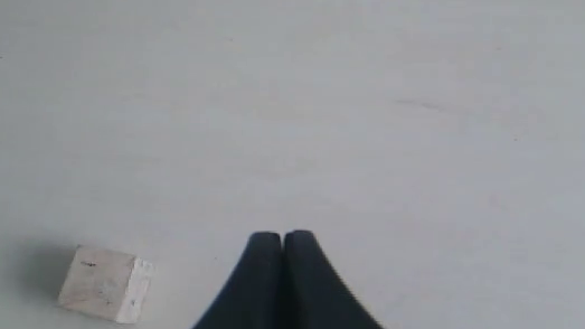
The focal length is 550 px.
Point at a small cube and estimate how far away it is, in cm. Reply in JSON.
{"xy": [106, 281], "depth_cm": 33.6}
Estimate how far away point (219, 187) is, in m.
0.392
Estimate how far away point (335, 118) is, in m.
0.402
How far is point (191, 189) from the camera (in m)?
0.393
